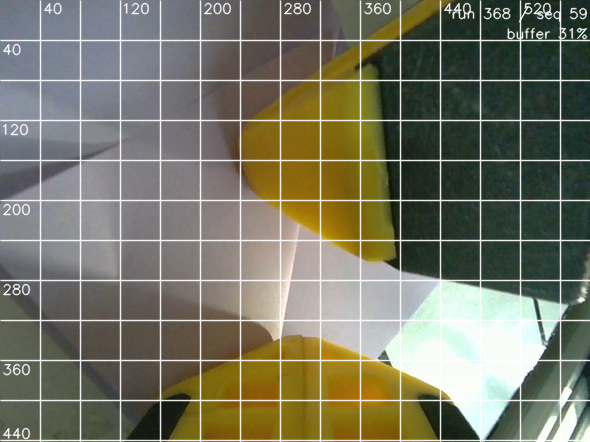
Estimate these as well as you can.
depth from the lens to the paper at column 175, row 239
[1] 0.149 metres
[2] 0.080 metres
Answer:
[2] 0.080 metres
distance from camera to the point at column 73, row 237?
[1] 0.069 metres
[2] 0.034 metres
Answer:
[1] 0.069 metres
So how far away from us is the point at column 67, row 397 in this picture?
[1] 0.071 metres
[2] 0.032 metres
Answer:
[1] 0.071 metres
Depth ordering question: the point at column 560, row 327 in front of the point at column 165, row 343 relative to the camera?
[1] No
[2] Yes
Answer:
[1] No
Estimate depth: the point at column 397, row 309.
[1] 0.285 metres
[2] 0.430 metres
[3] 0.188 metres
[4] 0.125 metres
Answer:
[4] 0.125 metres
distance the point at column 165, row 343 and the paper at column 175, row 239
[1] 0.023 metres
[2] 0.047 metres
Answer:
[1] 0.023 metres
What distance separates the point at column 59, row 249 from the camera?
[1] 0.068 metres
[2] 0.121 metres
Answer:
[1] 0.068 metres
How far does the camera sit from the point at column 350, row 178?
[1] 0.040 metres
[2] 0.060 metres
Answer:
[2] 0.060 metres
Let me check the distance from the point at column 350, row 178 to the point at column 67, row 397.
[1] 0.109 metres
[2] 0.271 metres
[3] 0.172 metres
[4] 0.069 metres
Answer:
[4] 0.069 metres
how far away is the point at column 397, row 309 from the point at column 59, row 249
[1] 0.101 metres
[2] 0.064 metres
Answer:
[1] 0.101 metres
